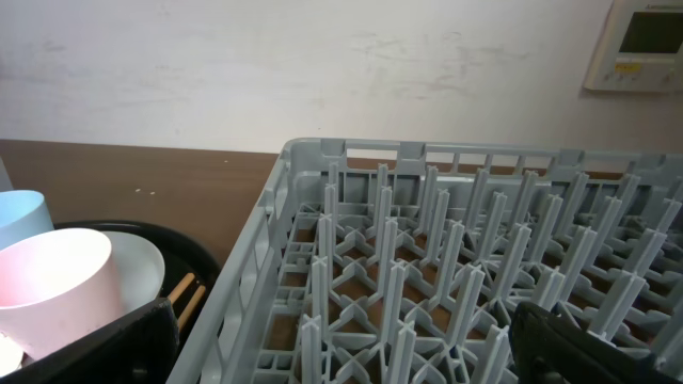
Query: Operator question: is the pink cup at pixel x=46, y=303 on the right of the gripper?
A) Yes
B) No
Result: B)
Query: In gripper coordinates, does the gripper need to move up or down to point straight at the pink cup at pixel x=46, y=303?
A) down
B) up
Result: A)
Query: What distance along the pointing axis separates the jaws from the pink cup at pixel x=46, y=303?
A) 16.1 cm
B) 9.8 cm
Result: B)
